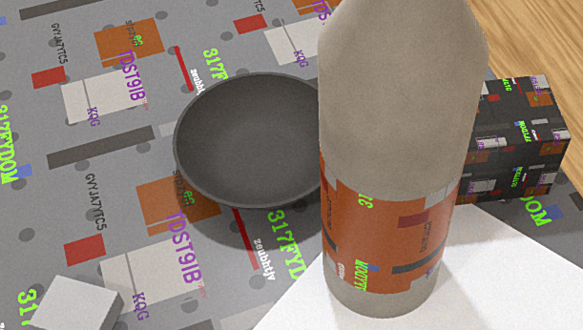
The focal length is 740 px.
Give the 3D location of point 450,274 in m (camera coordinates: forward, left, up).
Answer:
(0.557, -0.121, -0.083)

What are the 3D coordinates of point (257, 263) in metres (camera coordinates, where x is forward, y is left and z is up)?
(0.571, 0.026, -0.076)

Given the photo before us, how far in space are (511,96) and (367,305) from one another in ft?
0.633

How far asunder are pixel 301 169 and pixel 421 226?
0.193 metres

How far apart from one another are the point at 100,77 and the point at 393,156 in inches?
15.64

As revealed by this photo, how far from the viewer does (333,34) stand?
36.3 cm

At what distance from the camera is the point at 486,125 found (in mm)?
542

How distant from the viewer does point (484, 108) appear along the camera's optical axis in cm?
55.2

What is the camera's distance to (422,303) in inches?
21.36

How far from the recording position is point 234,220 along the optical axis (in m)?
0.595

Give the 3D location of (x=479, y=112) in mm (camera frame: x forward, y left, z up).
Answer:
(550, -141, 40)

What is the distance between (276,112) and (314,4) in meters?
0.154

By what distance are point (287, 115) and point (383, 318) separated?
7.90 inches

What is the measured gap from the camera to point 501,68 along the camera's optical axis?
4.990ft

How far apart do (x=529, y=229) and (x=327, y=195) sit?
0.208 m

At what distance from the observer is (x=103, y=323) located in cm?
52.9

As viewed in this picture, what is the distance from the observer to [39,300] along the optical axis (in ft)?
1.844

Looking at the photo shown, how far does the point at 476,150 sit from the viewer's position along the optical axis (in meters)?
0.533
